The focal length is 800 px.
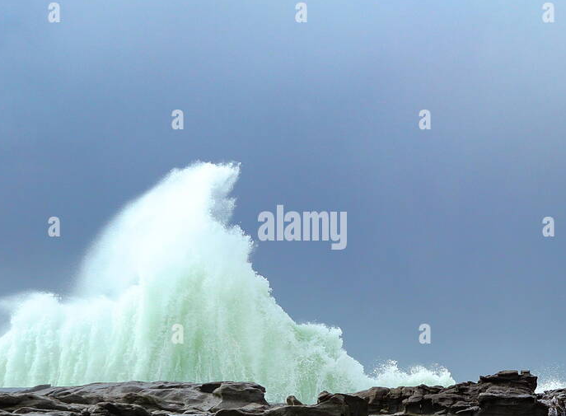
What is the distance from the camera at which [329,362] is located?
42.7 meters

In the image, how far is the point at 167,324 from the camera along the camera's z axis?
135ft

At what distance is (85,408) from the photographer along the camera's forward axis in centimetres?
2209

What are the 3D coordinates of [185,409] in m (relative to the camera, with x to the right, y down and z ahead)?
(-3.14, 6.52, 25.55)

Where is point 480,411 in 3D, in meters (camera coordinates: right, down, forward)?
(6.23, 6.41, 24.74)

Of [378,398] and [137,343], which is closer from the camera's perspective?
[378,398]

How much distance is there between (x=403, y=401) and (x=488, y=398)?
2.70 m

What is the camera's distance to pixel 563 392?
2502cm

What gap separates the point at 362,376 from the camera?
4310 centimetres

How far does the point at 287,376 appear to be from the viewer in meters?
41.3

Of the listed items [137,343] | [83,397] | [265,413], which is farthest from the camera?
[137,343]

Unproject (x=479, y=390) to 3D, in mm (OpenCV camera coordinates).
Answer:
(6576, 6085, 26271)

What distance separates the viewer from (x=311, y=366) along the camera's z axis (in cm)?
4219

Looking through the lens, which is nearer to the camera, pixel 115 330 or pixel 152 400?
pixel 152 400

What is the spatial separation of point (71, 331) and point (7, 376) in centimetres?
392

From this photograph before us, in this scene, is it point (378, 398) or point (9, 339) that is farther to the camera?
point (9, 339)

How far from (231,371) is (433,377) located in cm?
1465

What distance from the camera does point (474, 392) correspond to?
26055 millimetres

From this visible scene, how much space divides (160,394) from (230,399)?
11.7 feet

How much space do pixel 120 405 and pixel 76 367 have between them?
19.8 meters

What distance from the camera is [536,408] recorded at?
2478 cm

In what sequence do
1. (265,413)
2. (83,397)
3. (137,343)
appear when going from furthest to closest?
(137,343) → (83,397) → (265,413)

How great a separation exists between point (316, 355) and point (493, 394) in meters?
18.2
